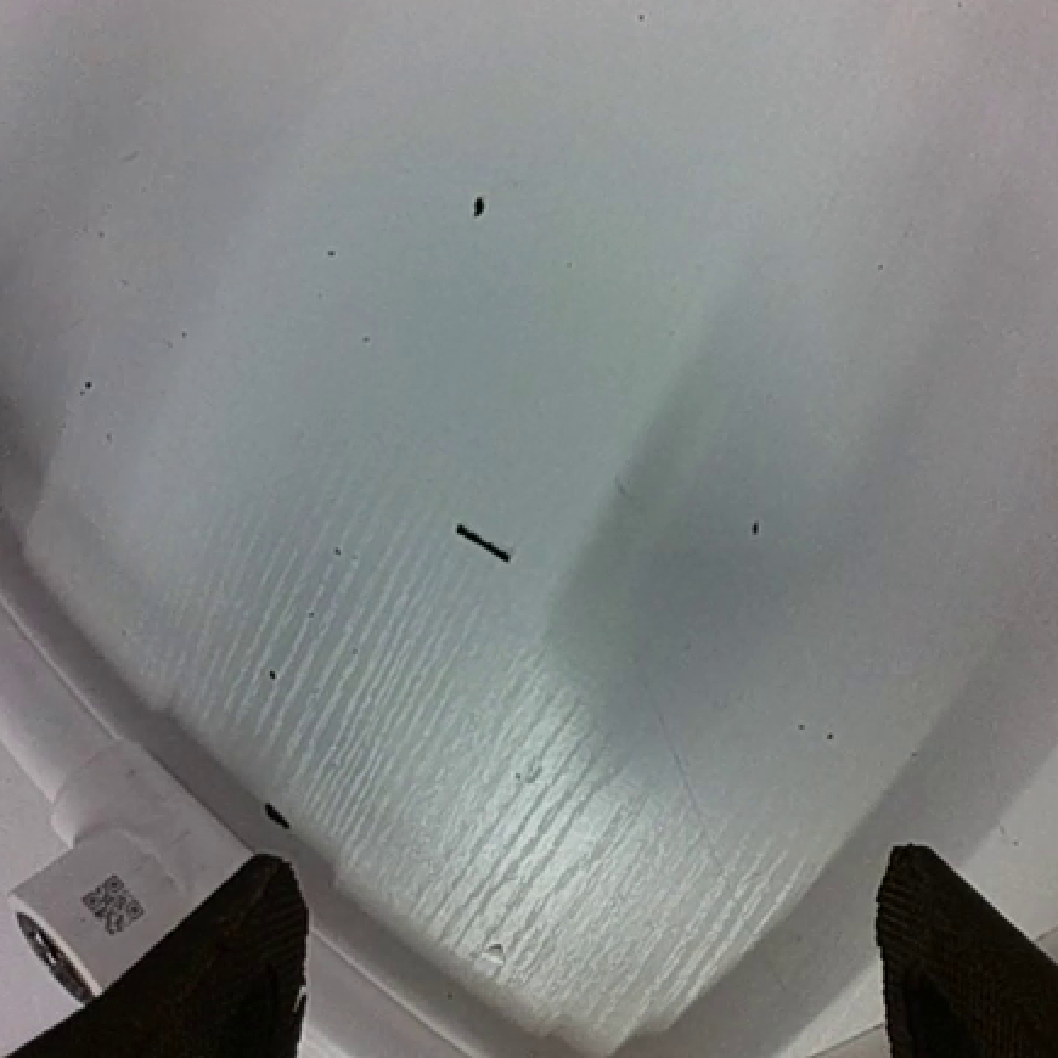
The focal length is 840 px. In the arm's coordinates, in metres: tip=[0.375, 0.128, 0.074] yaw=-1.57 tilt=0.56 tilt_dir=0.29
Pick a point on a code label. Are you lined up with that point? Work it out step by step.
Code label: pixel (100, 901)
Going straight down, the gripper lands at: (668, 744)
Error right in the picture: about -0.110 m
Error up in the picture: about -0.033 m
Picture right, in the arm's axes = (cos(yaw), sin(yaw)) = (cos(-1.57), sin(-1.57)) = (0.001, -1.000)
Picture up, in the arm's axes = (-sin(yaw), cos(yaw)) = (1.000, 0.001)
Move = error right * picture right + error up * picture up = -0.110 * (0.001, -1.000) + (-0.033) * (1.000, 0.001) = (-0.033, 0.110) m
New position = tip + move = (0.375, 0.128) + (-0.033, 0.110) = (0.342, 0.238) m
Length of the move = sqrt((-0.033)^2 + 0.110^2) = 0.115 m
Lined up (within 0.02 m)? 0.115 >= 0.02, so no
